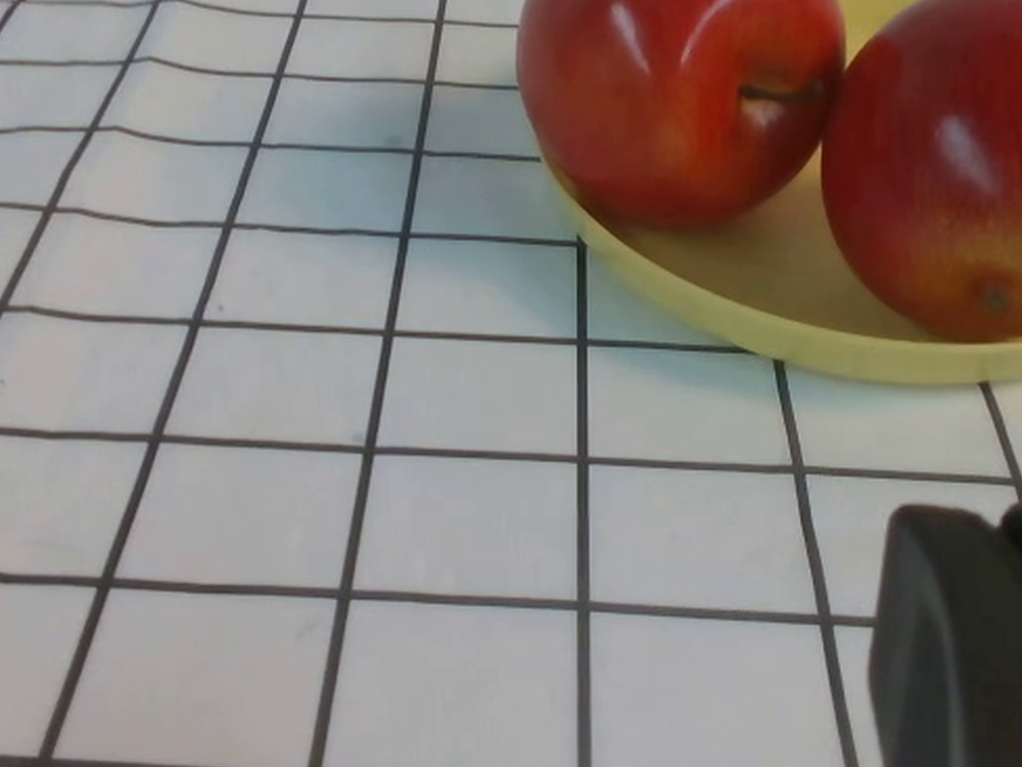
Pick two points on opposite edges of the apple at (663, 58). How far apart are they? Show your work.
Real size: about 8.1 cm
Opposite edges: (517, 58), (843, 58)
Size in pixels = 843 - 517 = 326 px
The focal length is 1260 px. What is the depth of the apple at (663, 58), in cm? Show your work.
Depth = focal length * real size / size in pixels = 1260 * 8.1 / 326 = 31.3 cm
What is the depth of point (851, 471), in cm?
28.7
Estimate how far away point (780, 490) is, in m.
0.283
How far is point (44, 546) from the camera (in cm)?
27.0
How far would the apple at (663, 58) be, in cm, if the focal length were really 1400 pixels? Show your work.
Depth = focal length * real size / size in pixels = 1400 * 8.1 / 326 = 34.8 cm
